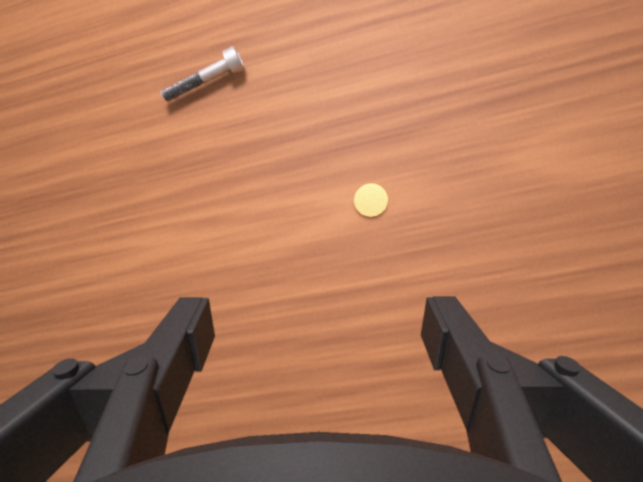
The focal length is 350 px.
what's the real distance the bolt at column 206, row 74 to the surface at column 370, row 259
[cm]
15.6 centimetres

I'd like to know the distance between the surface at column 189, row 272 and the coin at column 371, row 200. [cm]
12.2 centimetres

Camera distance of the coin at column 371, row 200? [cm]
20.7 centimetres

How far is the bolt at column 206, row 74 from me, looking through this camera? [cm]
22.5 centimetres

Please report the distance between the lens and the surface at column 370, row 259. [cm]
20.5 centimetres

